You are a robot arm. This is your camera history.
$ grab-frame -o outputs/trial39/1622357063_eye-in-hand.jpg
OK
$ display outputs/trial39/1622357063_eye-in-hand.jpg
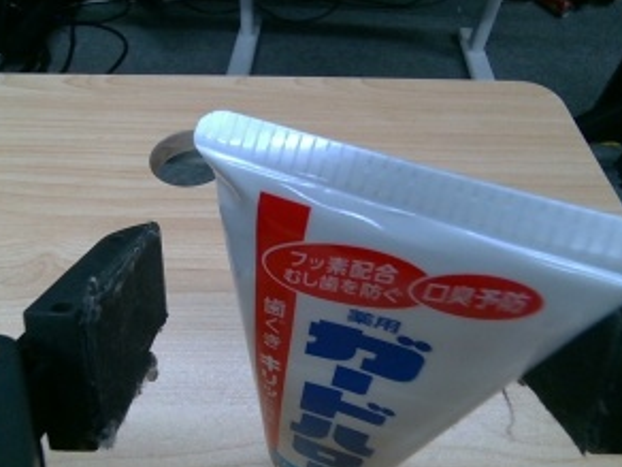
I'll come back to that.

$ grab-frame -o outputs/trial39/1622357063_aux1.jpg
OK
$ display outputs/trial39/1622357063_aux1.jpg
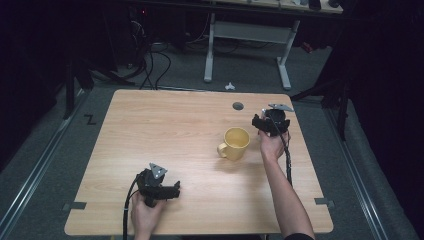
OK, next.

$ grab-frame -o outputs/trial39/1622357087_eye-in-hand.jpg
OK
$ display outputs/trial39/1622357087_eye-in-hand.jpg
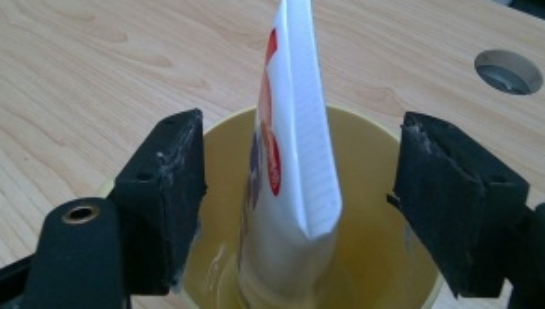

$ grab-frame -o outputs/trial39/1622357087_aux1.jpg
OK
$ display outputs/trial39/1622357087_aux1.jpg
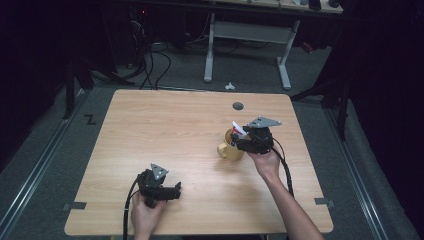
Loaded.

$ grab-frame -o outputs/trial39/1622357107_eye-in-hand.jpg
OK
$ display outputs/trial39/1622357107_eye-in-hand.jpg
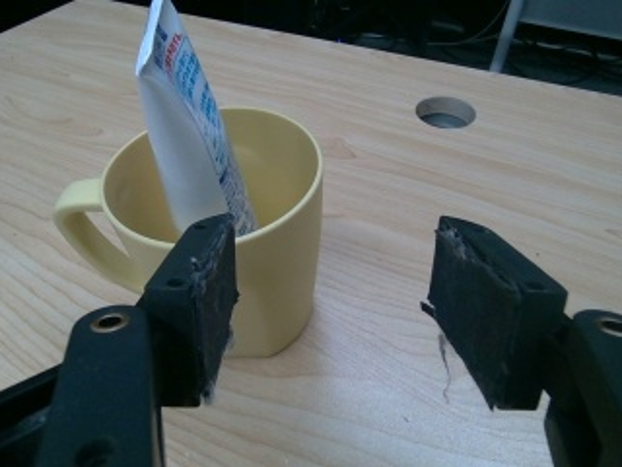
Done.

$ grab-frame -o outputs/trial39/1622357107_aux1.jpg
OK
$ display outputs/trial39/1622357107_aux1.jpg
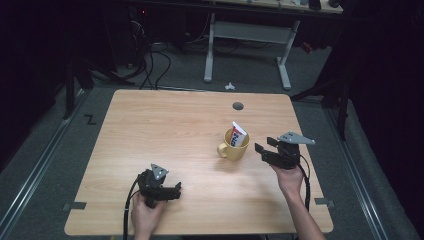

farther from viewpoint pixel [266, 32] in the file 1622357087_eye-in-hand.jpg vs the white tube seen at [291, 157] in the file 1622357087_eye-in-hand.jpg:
pixel [266, 32] in the file 1622357087_eye-in-hand.jpg
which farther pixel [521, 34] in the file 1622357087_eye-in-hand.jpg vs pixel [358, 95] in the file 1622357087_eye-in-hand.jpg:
pixel [521, 34] in the file 1622357087_eye-in-hand.jpg
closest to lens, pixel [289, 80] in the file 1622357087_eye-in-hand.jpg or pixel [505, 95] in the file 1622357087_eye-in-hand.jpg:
pixel [289, 80] in the file 1622357087_eye-in-hand.jpg
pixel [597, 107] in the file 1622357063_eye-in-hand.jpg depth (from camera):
113.7cm
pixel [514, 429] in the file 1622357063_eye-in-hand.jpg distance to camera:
19.0cm
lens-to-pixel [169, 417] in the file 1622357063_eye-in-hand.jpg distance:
18.5cm
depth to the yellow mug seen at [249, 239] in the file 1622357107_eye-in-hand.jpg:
13.9cm
